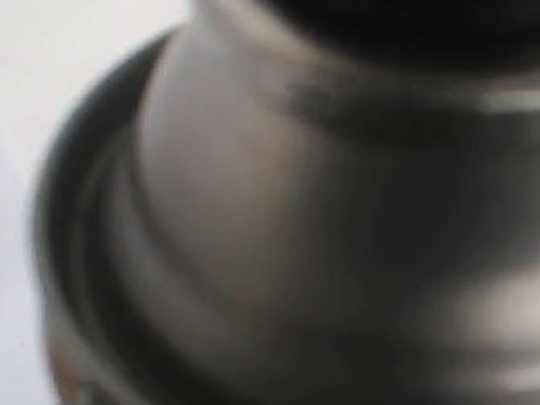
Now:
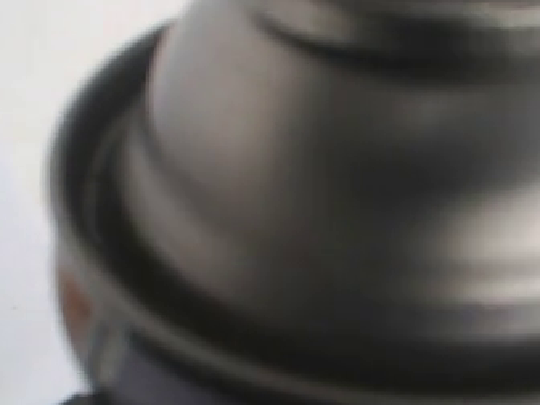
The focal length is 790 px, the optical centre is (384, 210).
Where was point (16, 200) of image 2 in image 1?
out of view
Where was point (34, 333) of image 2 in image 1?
out of view
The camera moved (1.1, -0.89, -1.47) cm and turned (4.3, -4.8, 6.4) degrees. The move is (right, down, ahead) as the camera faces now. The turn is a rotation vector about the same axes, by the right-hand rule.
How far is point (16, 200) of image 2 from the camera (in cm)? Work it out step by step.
Match in image 1: out of view, so can't triangulate
Estimated depth ~ 23.0 cm
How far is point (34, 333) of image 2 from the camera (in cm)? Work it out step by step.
Match in image 1: out of view, so can't triangulate
Estimated depth ~ 23.0 cm
